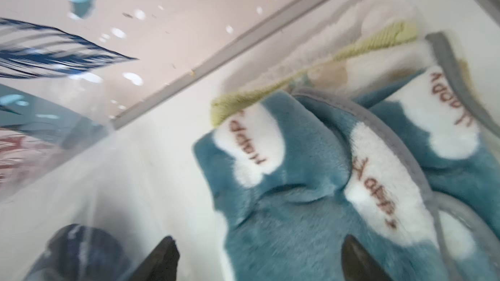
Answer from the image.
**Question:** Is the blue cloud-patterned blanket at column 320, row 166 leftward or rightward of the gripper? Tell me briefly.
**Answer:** The blue cloud-patterned blanket lies to the gripper's right.

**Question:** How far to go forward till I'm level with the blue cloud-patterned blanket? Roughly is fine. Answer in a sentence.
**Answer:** The gripper's remaining advance to be level with the blue cloud-patterned blanket is 73 millimetres.

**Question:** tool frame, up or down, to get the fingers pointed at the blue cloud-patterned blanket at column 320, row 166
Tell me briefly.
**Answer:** Shift down.

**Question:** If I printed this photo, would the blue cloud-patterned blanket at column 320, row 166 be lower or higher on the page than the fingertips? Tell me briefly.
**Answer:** The blue cloud-patterned blanket at column 320, row 166 is higher in the photo.

